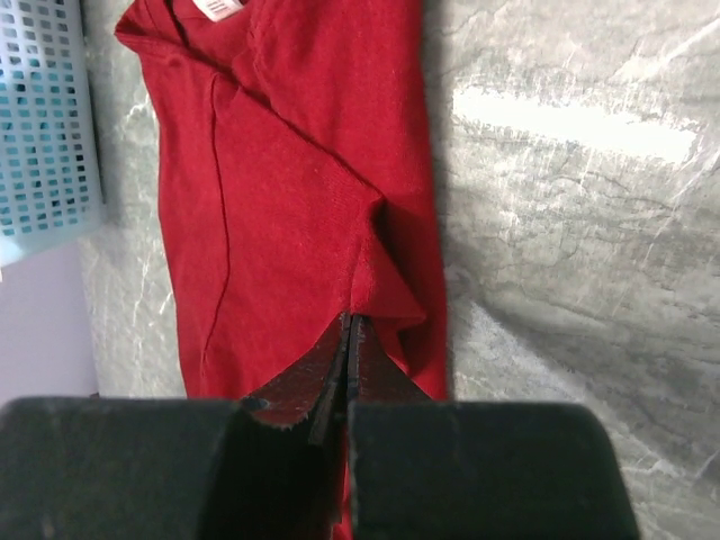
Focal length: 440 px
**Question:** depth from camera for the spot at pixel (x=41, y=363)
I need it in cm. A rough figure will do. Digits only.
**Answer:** 70

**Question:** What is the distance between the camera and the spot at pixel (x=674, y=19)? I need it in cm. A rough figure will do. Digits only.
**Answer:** 10

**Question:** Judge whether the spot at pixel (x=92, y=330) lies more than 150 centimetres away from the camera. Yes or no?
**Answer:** No.

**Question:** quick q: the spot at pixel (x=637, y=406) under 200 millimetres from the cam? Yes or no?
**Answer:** Yes.

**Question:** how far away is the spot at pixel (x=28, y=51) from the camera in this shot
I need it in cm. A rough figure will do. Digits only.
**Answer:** 37

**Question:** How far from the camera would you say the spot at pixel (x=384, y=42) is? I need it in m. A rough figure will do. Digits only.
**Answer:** 0.15

